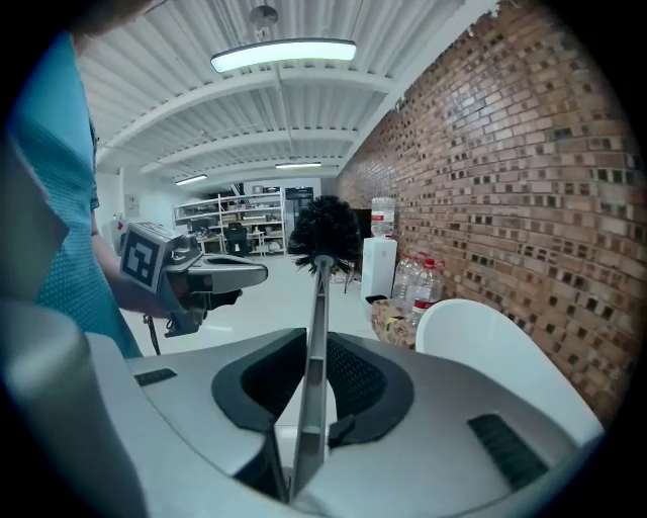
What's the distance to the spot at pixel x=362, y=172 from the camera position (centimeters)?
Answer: roughly 262.6 centimeters
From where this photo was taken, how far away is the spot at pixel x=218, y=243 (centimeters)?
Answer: roughly 443.2 centimeters
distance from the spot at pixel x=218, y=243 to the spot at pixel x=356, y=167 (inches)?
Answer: roughly 180.0 inches
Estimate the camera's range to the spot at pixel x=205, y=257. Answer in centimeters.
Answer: roughly 19.3 centimeters
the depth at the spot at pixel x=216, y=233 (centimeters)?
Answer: roughly 426.3 centimeters
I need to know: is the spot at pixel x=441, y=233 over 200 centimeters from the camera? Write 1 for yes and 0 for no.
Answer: 0
